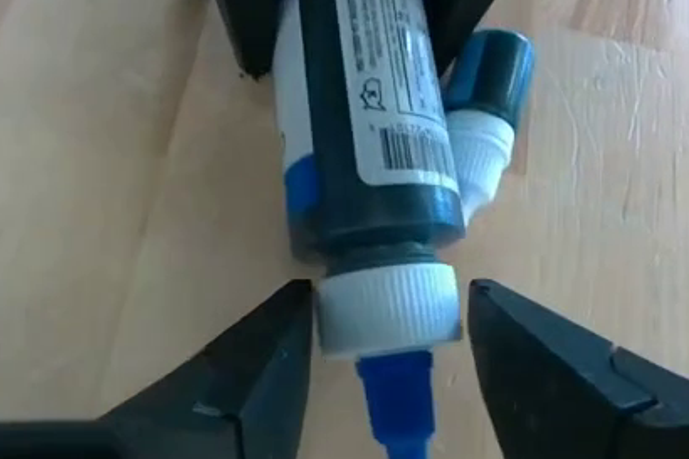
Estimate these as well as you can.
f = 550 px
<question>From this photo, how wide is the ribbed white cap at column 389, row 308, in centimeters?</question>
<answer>1.4 cm.</answer>
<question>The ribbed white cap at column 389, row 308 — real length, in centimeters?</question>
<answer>2.4 cm.</answer>
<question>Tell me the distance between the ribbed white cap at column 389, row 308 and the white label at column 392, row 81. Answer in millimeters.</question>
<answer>40 mm.</answer>
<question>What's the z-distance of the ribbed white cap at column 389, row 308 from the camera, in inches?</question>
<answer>3.6 in.</answer>
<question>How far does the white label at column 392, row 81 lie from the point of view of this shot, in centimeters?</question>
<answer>9.7 cm.</answer>
